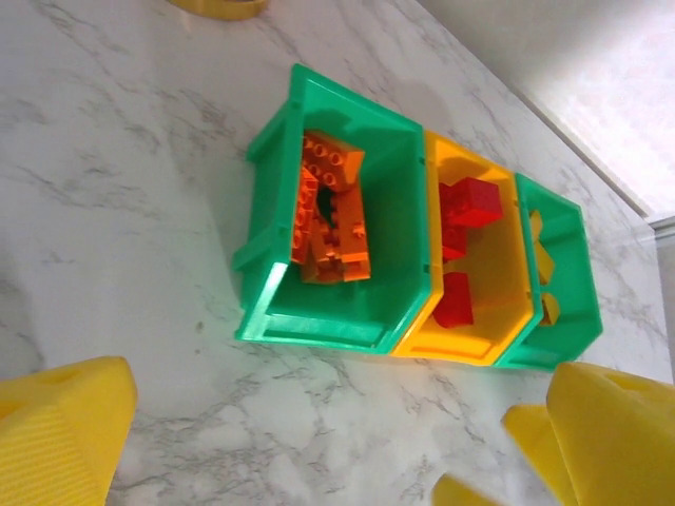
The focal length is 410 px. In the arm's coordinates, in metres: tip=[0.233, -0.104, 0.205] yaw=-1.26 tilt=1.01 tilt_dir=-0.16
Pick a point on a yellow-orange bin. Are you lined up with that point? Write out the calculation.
Yellow-orange bin: at (496, 263)
Spot straight below the gripper: (151, 386)
Offset right in the image ≈ 0.270 m
Offset up in the image ≈ 0.115 m
Image right, in the arm's axes = (cos(yaw), sin(yaw)) = (cos(-1.26), sin(-1.26)) = (0.306, -0.952)
Image up, in the arm's axes = (-sin(yaw), cos(yaw)) = (0.952, 0.306)
Move = offset right · image right + offset up · image up = 0.270 · (0.306, -0.952) + 0.115 · (0.952, 0.306) = (0.192, -0.222) m
New position = tip + move = (0.233, -0.104) + (0.192, -0.222) = (0.425, -0.326) m
Length of the move = √(0.192² + (-0.222)²) = 0.294 m
Lined up (within 0.02 m)? 0.294 ≥ 0.02, so no
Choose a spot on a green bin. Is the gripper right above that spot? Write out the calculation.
Green bin: at (402, 279)
Spot straight below the gripper: (151, 386)
Offset right in the image ≈ 0.149 m
Offset up in the image ≈ 0.077 m
Image right, in the arm's axes = (cos(yaw), sin(yaw)) = (cos(-1.26), sin(-1.26)) = (0.306, -0.952)
Image up, in the arm's axes = (-sin(yaw), cos(yaw)) = (0.952, 0.306)
Move = offset right · image right + offset up · image up = 0.149 · (0.306, -0.952) + 0.077 · (0.952, 0.306) = (0.119, -0.118) m
New position = tip + move = (0.233, -0.104) + (0.119, -0.118) = (0.352, -0.222) m
Length of the move = √(0.119² + (-0.118)²) = 0.168 m
Lined up (within 0.02 m)? 0.168 ≥ 0.02, so no
